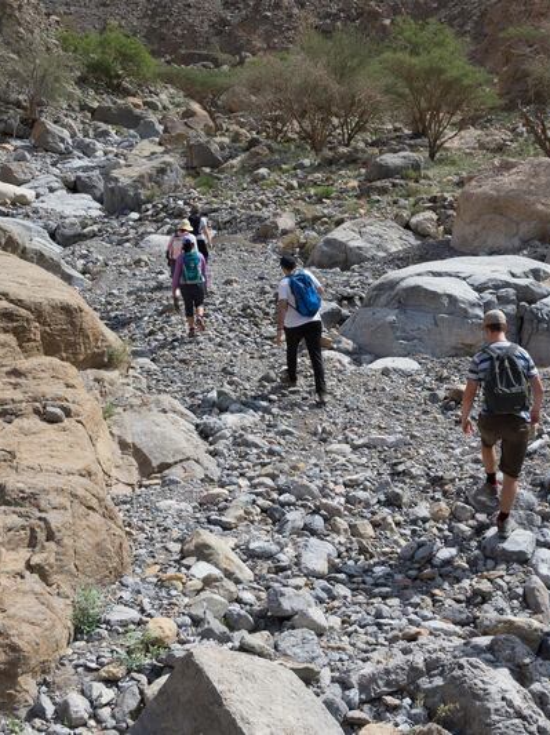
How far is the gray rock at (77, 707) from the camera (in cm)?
343.6
